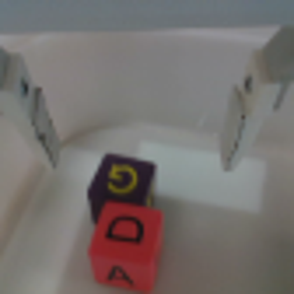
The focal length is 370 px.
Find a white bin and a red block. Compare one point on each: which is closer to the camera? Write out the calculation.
White bin: at (54, 229), depth ≈ 24.2 cm
Red block: at (127, 246), depth ≈ 19.4 cm
Depths: 19.4 < 24.2
Closer to the camera: red block
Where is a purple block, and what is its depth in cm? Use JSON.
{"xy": [120, 180], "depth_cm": 22.3}
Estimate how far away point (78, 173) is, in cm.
27.2
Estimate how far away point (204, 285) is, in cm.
21.8
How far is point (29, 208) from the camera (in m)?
0.253
